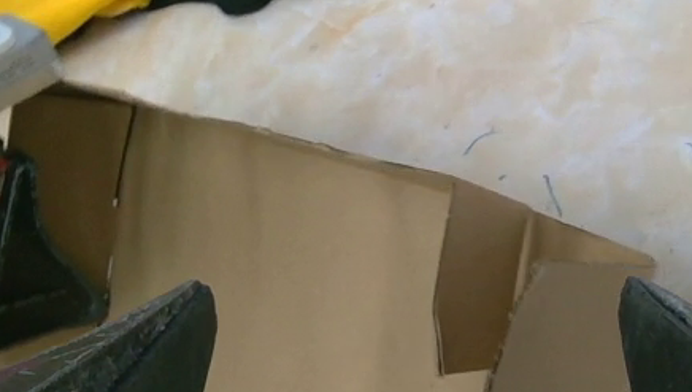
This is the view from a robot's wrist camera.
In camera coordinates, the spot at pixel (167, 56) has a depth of 552mm.
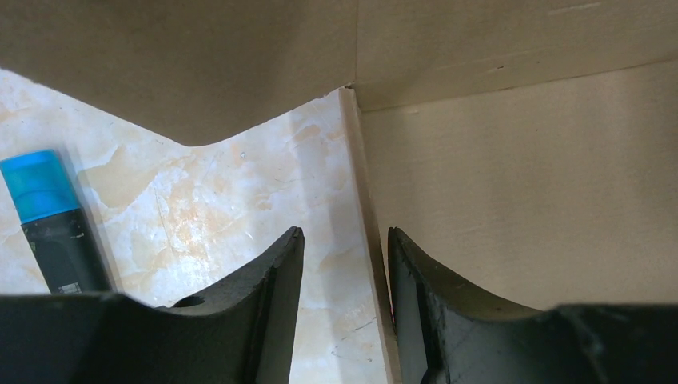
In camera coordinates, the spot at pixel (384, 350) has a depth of 191mm.
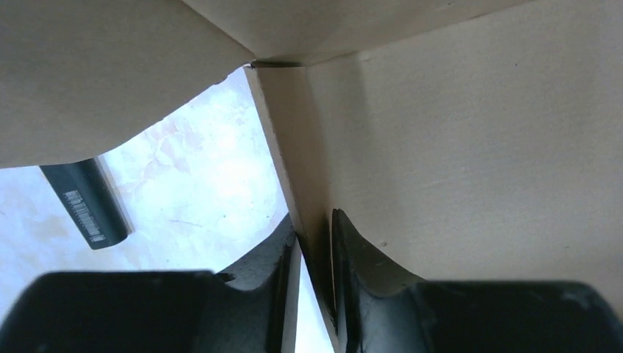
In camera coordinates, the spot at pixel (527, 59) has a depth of 139mm.
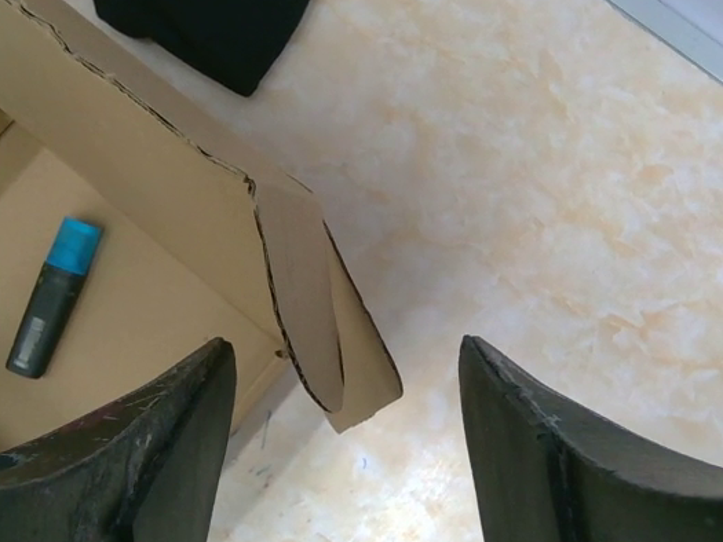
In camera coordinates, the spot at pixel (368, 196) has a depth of 396mm.
